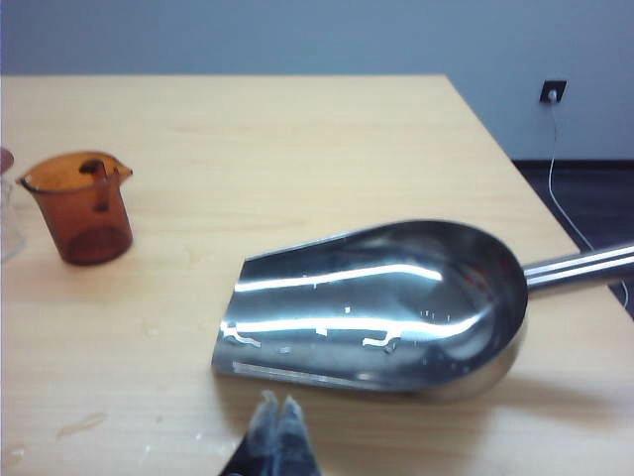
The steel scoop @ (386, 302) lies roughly one hundred seventy-three millimetres from the fingertips.
